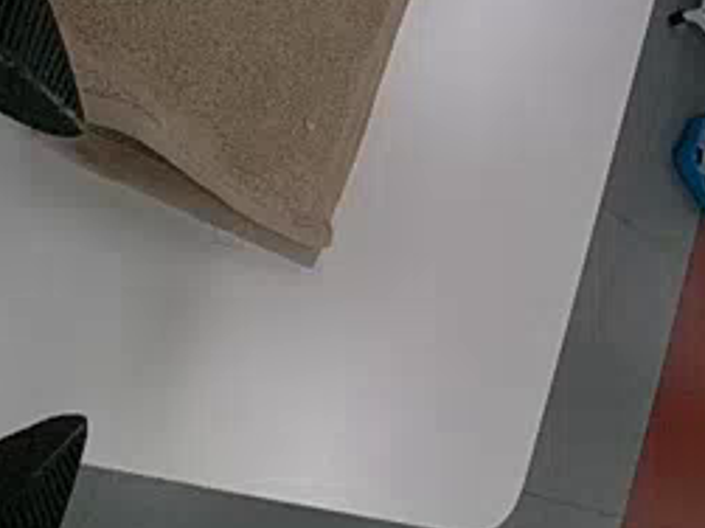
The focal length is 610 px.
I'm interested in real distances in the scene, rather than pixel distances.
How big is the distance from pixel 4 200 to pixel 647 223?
1.96 metres

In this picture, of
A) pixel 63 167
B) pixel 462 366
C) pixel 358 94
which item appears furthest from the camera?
pixel 462 366

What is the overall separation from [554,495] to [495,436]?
147.7 centimetres

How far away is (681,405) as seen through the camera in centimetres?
205.6

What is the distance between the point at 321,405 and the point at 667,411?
2005mm

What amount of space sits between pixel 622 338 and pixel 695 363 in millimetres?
448

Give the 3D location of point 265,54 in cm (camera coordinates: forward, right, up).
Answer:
(29.4, -4.3, 10.1)

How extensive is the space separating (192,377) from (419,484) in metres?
0.16

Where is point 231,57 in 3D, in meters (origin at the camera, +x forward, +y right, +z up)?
(0.284, -0.057, 0.097)

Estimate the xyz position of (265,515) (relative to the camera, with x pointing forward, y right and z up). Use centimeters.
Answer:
(121.7, -17.8, -50.9)

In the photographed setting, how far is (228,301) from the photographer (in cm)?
30.1

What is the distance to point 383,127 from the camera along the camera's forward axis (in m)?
0.35

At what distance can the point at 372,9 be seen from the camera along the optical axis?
1.059ft

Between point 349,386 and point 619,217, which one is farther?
point 619,217

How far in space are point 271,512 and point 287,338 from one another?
40.45 inches

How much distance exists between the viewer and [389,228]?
35.1 centimetres

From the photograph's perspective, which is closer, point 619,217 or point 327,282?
point 327,282

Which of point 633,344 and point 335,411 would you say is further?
point 633,344

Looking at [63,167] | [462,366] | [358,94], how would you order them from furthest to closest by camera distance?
[462,366] > [358,94] > [63,167]

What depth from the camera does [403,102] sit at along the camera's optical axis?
1.155ft

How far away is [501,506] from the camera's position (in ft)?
1.34

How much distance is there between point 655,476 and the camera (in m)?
1.99

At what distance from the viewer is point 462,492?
39.1cm
